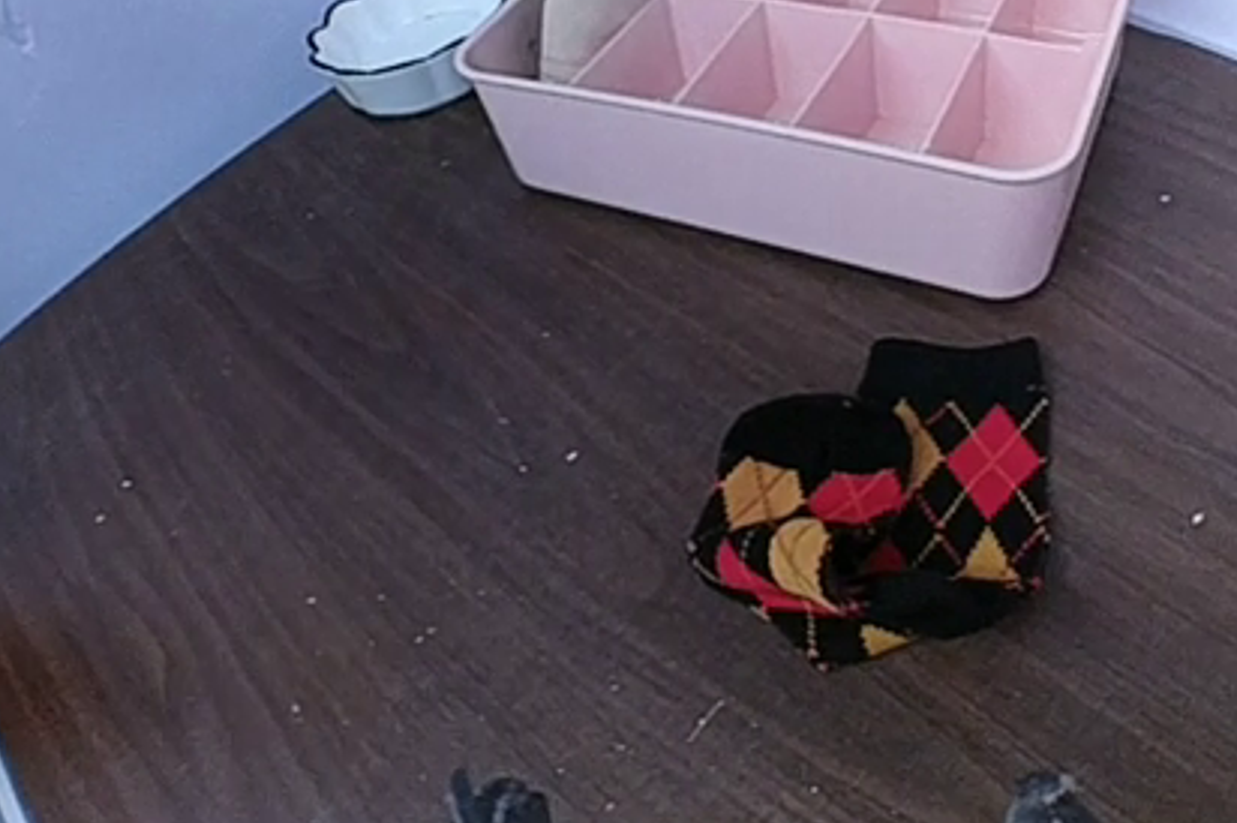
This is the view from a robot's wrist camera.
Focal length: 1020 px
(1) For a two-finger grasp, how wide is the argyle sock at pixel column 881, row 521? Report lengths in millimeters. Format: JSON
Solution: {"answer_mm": 129}
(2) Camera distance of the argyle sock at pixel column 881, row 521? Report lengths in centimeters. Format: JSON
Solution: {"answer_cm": 35.7}
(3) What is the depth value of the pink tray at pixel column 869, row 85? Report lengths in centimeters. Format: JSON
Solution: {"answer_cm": 51.3}
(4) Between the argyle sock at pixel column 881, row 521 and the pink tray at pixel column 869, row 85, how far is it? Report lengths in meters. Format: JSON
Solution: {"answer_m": 0.243}
